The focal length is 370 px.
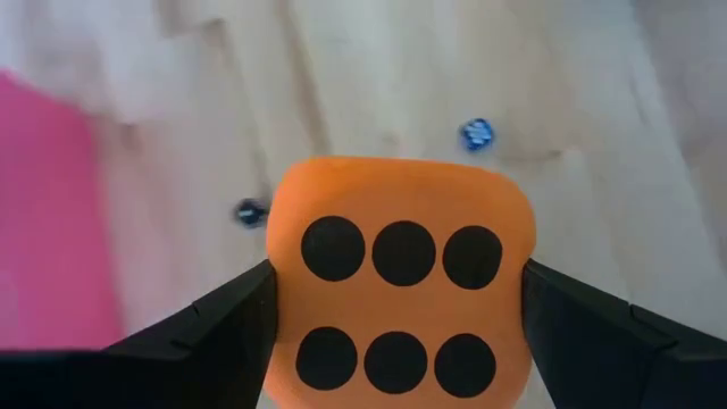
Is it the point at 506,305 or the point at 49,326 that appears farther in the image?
the point at 49,326

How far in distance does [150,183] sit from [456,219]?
213mm

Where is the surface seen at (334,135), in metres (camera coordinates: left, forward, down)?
(0.019, 0.218, -0.043)

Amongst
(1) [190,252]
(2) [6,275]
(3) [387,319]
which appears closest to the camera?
(3) [387,319]

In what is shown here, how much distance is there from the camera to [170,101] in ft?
0.77

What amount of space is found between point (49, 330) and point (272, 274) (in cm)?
17.6

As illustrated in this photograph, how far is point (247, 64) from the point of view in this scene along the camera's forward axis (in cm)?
22.7

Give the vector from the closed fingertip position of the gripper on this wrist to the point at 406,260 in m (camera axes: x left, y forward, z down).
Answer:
(0.000, -0.013, -0.005)

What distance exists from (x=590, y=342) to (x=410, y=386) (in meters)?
0.04

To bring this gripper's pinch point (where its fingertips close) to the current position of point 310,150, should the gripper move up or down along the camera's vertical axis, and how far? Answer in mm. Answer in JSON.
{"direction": "up", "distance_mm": 53}

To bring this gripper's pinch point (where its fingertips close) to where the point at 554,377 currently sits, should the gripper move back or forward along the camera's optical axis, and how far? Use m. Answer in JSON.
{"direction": "back", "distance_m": 0.024}

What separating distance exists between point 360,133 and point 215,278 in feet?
0.41

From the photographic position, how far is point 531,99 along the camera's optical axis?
202 millimetres

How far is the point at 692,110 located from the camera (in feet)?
0.62

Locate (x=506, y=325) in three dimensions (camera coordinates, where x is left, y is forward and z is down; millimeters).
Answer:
(-37, 96, 31)

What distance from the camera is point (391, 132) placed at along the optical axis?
0.698ft

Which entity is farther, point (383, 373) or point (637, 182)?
point (637, 182)

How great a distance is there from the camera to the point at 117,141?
0.24 m

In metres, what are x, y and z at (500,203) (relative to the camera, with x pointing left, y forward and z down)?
(-0.036, 0.098, -0.001)

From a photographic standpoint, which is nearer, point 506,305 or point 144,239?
point 506,305

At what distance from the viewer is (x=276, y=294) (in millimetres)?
95

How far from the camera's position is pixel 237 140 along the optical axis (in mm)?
226

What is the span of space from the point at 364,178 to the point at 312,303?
0.04m

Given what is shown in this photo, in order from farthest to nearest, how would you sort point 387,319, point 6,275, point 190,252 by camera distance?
point 190,252 → point 6,275 → point 387,319

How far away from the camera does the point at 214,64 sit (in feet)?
0.76

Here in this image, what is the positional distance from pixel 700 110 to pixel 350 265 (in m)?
0.21

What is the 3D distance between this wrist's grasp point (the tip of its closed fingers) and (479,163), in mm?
118
